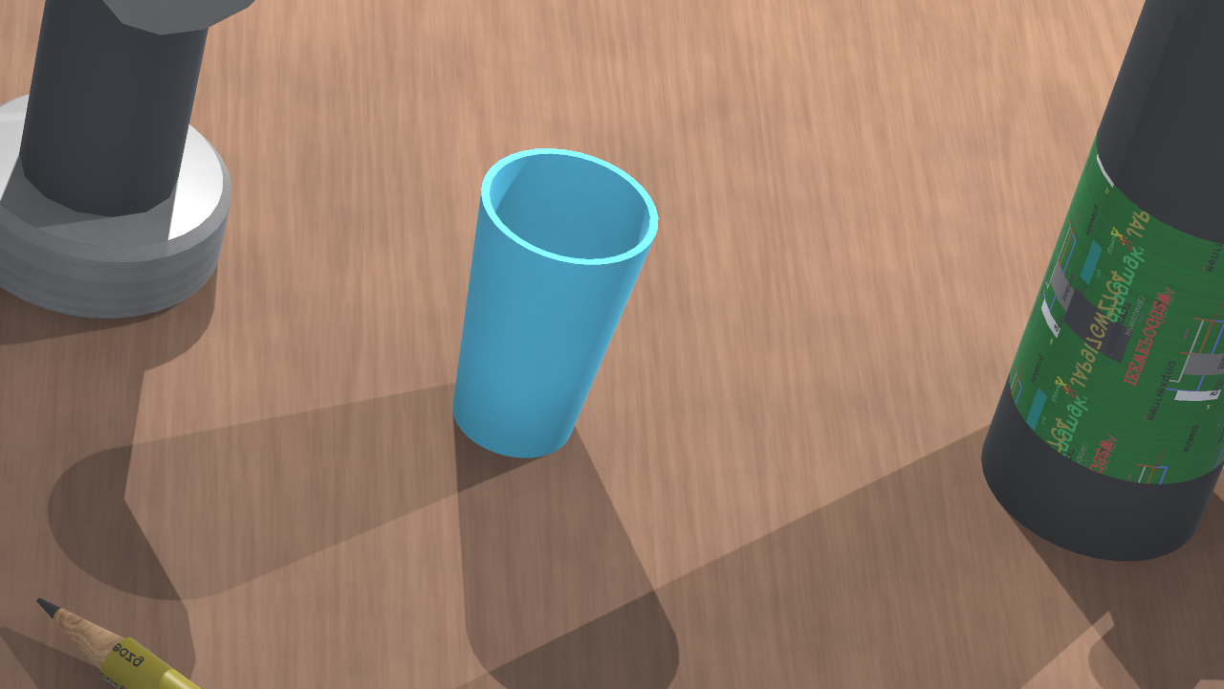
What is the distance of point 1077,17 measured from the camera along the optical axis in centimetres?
195.1

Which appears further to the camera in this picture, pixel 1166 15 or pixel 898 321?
pixel 898 321

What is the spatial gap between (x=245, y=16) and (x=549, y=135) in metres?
0.134

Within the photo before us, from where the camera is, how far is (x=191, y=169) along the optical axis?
1.679 metres

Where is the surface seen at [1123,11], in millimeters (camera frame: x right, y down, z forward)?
(225, -146, 1962)

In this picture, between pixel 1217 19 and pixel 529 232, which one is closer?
pixel 1217 19

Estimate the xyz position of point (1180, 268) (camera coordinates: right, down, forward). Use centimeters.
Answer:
(20.2, -2.7, 159.0)

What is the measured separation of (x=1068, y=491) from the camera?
5.454 feet

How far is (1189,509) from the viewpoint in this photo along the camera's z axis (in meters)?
1.676

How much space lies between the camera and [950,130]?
186.6 cm

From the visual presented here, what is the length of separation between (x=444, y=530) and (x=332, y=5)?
12.30 inches

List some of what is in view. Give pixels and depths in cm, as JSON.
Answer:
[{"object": "cup", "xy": [545, 294], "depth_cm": 158.9}]

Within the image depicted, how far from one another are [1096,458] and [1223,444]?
0.164 ft

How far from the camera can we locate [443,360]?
1.682 metres

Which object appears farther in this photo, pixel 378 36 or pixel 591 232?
pixel 378 36

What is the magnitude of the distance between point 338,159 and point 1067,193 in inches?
12.21

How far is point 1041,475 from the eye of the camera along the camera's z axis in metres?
1.666

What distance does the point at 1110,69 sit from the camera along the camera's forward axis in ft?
6.320
